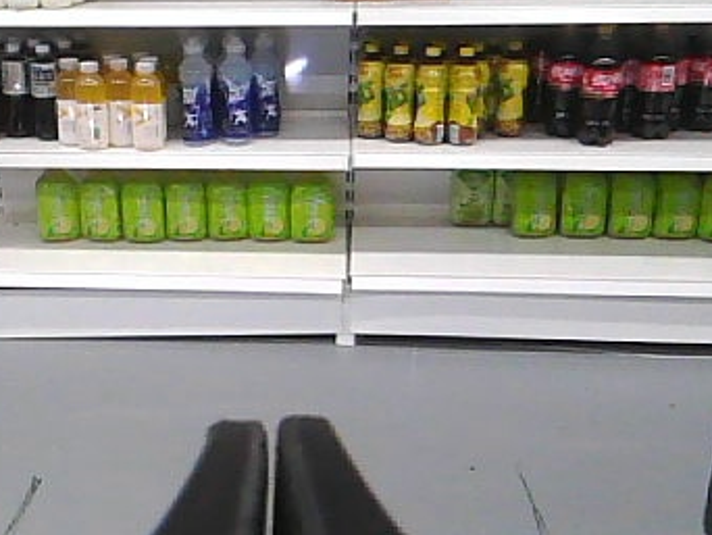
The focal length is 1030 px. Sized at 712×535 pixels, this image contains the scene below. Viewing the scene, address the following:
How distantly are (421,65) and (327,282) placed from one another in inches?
19.23

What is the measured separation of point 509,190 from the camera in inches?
93.91

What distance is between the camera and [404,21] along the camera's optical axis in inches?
80.29

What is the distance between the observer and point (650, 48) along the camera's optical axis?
2237 millimetres

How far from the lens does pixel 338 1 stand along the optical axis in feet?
6.991

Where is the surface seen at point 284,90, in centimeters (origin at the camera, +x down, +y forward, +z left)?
(-41.7, 240.8, 17.0)

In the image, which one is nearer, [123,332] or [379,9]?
[379,9]

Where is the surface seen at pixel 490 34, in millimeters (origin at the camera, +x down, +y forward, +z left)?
(-513, 2285, -292)

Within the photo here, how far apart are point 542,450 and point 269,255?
744 millimetres

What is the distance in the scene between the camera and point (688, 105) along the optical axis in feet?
7.374

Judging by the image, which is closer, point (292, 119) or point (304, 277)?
point (304, 277)

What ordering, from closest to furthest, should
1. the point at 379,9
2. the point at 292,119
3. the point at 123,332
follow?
the point at 379,9 < the point at 123,332 < the point at 292,119

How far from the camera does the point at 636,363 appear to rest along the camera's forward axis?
2.189 metres

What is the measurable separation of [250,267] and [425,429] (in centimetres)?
54.3

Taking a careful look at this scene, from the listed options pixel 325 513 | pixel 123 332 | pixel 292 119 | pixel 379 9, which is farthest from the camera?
pixel 292 119

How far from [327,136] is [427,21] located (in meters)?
0.358

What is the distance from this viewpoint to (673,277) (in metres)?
2.185

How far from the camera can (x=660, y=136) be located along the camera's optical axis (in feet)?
7.264

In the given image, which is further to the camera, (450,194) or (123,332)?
(450,194)

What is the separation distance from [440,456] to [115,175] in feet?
3.189

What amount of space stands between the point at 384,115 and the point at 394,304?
1.344 feet

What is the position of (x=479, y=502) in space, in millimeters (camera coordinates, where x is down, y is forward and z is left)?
(385, 1725, -199)

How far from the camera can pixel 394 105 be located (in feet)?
7.124
